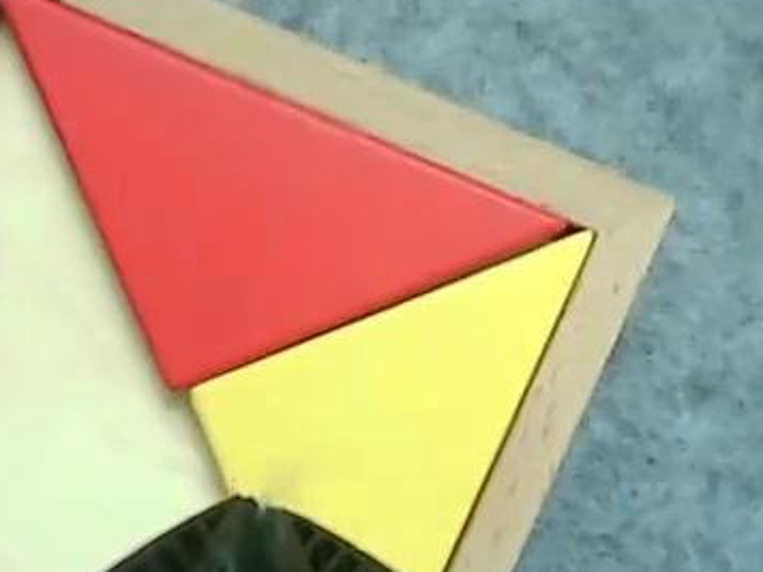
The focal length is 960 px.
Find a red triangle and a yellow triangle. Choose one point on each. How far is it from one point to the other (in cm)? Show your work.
Red triangle: pixel (264, 226), depth ≈ 15.0 cm
Yellow triangle: pixel (369, 429), depth ≈ 15.2 cm
Offset across the image ≈ 3.6 cm
Depth offset = 15.2 - 15.0 = 0.2 cm
Straight-line distance = √(offset across the image² + depth offset²) = √(3.6² + 0.2²) = 3.6 cm
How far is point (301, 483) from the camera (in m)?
0.153
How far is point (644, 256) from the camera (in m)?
0.151
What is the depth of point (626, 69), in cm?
15.7
